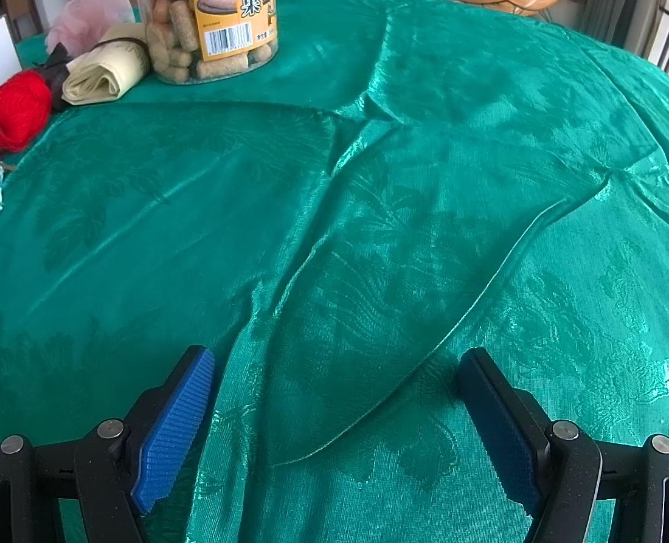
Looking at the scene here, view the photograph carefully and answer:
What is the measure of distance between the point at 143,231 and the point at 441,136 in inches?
6.21

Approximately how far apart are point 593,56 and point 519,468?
458 millimetres

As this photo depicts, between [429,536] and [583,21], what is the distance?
105.21 inches

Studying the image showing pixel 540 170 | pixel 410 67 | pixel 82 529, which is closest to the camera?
pixel 82 529

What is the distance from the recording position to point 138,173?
0.174m

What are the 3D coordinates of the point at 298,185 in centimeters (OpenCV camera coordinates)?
(-1.6, -3.9, 16.5)

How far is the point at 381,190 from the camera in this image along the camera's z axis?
163 millimetres

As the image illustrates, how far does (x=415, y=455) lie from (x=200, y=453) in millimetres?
64

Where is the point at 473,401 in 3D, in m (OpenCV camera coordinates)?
(0.040, 0.038, 0.100)

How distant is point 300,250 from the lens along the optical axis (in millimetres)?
144

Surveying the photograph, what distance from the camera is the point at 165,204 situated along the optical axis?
0.524ft

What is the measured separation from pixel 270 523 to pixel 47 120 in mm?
315

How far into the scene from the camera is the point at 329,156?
6.97 inches

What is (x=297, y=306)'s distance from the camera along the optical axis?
0.130 meters

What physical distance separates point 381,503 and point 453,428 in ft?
0.103

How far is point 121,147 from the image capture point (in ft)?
0.620

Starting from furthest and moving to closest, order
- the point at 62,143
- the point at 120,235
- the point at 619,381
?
1. the point at 62,143
2. the point at 120,235
3. the point at 619,381

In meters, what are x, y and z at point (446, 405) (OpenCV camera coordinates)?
(0.035, 0.042, 0.108)

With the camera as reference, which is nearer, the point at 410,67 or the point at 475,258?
the point at 475,258

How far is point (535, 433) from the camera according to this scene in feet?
0.231

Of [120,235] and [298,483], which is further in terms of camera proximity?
[120,235]

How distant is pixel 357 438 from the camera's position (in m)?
0.103
